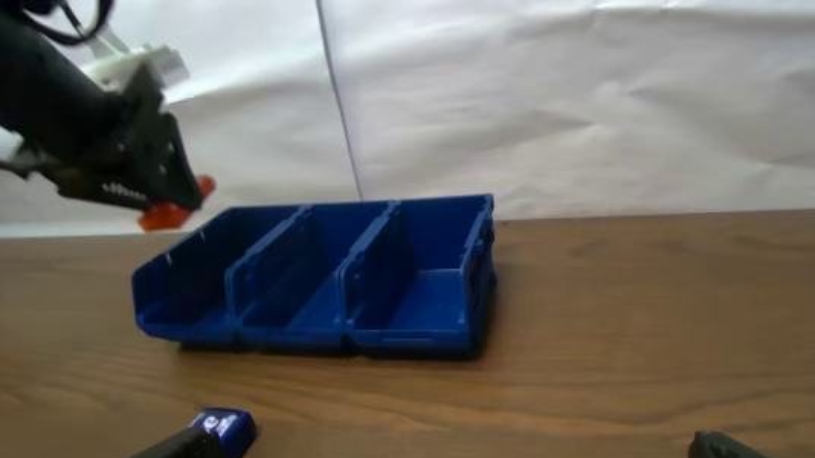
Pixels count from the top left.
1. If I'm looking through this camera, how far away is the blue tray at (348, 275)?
15.3 in.
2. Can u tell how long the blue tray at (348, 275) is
12.2 in.
